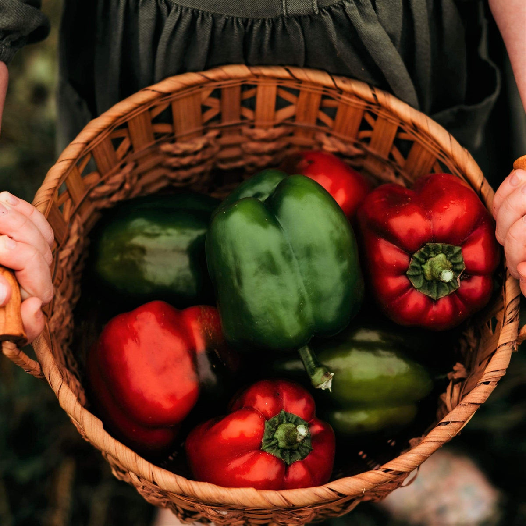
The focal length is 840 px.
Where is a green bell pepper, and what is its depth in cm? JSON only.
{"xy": [282, 263], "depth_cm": 45.6}
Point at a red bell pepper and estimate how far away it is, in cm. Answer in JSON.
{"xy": [428, 251], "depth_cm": 48.2}
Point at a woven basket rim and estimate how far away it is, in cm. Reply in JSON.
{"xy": [272, 495], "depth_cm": 41.4}
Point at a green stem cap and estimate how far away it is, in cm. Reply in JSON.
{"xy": [436, 269], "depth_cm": 47.3}
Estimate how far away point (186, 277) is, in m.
0.514
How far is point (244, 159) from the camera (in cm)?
57.7
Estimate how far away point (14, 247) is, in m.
0.412
